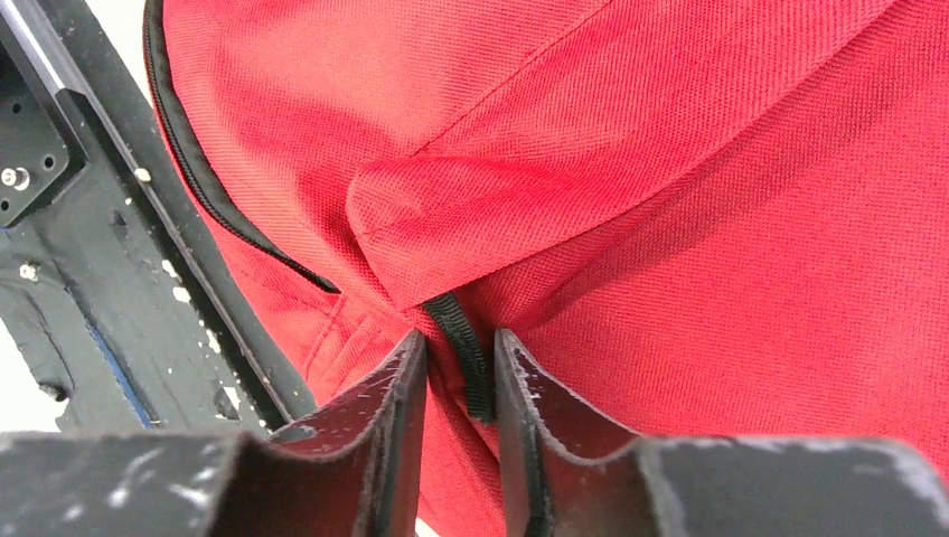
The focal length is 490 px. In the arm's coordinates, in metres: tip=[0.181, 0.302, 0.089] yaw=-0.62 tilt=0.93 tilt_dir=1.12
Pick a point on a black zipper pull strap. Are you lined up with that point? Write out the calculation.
Black zipper pull strap: pixel (445, 312)
Going straight down, the gripper lands at: (462, 338)
Gap right in the picture ~ 0.000 m
Gap up in the picture ~ 0.009 m
Picture right, in the arm's axes = (cos(yaw), sin(yaw)) = (cos(-0.62), sin(-0.62)) = (0.814, -0.581)
Picture up, in the arm's axes = (-sin(yaw), cos(yaw)) = (0.581, 0.814)
Move = gap right * picture right + gap up * picture up = 0.000 * (0.814, -0.581) + 0.009 * (0.581, 0.814) = (0.005, 0.007) m
Goal = tip + move = (0.181, 0.302) + (0.005, 0.007) = (0.186, 0.309) m
Length of the move = sqrt(0.005**2 + 0.007**2) = 0.009 m
Lined up (within 0.02 m)? 0.009 < 0.02, so yes
